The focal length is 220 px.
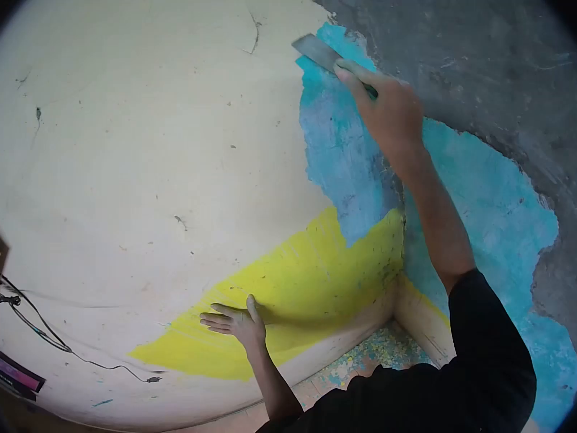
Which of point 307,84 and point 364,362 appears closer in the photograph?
point 307,84

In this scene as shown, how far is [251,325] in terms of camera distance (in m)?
0.458

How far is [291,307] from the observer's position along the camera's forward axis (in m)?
0.597

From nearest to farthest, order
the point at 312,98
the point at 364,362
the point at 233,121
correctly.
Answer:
1. the point at 233,121
2. the point at 312,98
3. the point at 364,362

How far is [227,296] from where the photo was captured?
44.8 centimetres

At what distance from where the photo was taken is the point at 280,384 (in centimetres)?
41.4

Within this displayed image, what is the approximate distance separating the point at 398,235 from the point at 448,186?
306mm

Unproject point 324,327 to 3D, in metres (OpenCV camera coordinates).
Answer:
(0.146, 0.439, 0.796)

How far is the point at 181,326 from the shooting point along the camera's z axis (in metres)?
0.435

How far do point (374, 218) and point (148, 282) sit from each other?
52.7 cm

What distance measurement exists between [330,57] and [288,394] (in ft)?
2.168

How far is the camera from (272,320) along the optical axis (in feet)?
1.984

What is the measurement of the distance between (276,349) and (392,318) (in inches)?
40.28

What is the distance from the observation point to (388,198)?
52.0 centimetres

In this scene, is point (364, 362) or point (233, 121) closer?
point (233, 121)

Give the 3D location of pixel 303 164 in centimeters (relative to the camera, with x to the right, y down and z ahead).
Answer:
(2.4, -8.6, 36.0)

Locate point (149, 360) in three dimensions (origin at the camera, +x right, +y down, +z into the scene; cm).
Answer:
(-39.5, 40.6, 43.7)

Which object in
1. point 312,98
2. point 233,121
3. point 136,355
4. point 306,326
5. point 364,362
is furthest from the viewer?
point 364,362

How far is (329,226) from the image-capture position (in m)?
0.475

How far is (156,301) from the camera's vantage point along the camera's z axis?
357 mm

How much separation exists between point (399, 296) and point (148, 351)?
1.114 meters

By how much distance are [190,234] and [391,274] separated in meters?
0.777

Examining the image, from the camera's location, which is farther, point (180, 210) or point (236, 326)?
point (236, 326)
